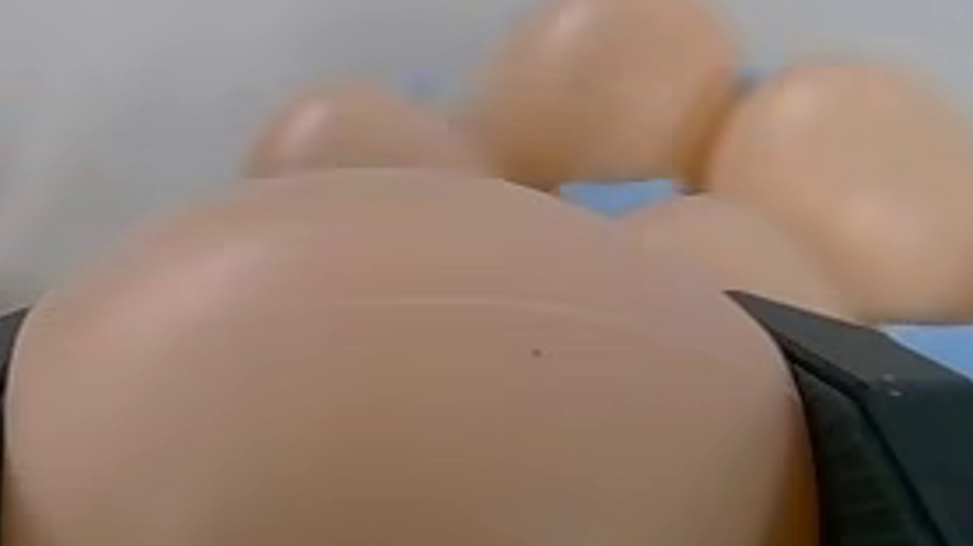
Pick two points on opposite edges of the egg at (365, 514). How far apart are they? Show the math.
True size ~ 4.5 cm
Edge pixels: (5, 514), (813, 514)
Size in the image = 813 - 5 = 808 px
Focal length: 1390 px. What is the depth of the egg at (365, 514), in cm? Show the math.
Depth = focal length * true size / size in the image = 1390 * 4.5 / 808 = 7.7 cm
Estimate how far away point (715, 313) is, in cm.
8.2
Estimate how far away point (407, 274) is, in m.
0.08
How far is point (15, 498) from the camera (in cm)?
7.5
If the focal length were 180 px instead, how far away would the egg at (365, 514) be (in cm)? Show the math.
Depth = focal length * true size / size in the image = 180 * 4.5 / 808 = 1.0 cm
